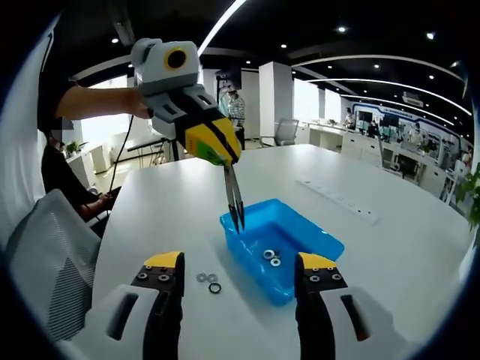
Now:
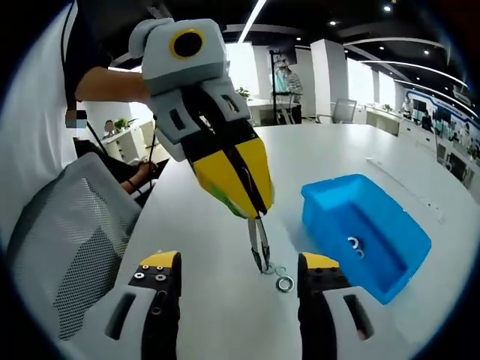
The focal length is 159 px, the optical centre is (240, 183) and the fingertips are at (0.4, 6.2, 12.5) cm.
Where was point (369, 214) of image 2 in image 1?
[287, 230]
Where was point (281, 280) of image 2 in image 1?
[212, 285]
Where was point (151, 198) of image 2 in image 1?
[108, 226]
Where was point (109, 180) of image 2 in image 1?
[72, 214]
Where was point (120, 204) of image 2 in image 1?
[83, 235]
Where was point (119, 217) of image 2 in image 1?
[81, 246]
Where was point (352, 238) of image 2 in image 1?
[269, 250]
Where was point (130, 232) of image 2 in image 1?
[95, 260]
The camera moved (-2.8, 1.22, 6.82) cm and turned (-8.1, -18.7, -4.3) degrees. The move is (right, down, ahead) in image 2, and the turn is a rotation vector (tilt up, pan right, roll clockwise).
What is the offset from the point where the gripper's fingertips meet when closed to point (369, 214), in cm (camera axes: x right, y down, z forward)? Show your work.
Same point in image 1: (287, 230)
Lens distortion: too large to triangulate
Depth ≈ 17.9 cm
Right of the camera ≈ 19.5 cm
Down from the camera ≈ 4.8 cm
Offset = (right, down, depth) - fingertips = (19.5, 4.8, 17.9) - (0.4, 6.2, 12.5) = (19.1, -1.4, 5.4) cm
If I closed now, would that point be between the fingertips? no
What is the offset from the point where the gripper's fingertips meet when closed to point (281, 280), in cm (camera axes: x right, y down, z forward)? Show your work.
Same point in image 1: (212, 285)
Lens distortion: too large to triangulate
Depth ≈ 14.0 cm
Right of the camera ≈ 4.3 cm
Down from the camera ≈ 10.1 cm
Offset = (right, down, depth) - fingertips = (4.3, 10.1, 14.0) - (0.4, 6.2, 12.5) = (3.9, 3.9, 1.5) cm
If I closed now, would that point be between the fingertips? no
